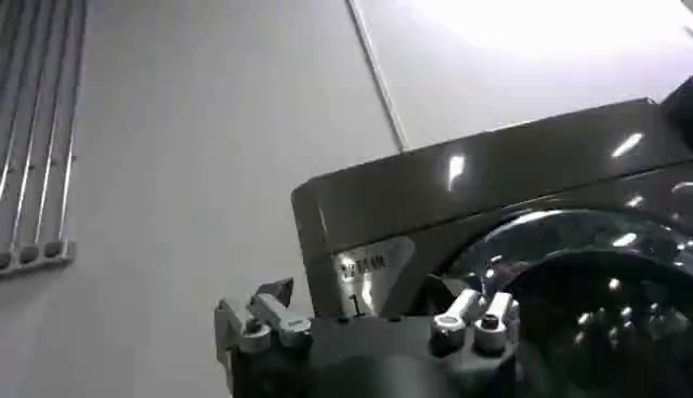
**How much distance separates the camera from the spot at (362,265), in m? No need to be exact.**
0.50 m.

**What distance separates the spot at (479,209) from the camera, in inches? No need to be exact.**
It's roughly 20 in from the lens.

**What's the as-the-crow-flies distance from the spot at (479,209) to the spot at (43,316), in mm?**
Roughly 1501 mm in a straight line.

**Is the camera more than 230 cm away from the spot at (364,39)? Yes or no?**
no

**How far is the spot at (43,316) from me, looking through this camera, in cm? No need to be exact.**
Close to 125 cm.

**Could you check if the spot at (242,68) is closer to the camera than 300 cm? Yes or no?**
yes

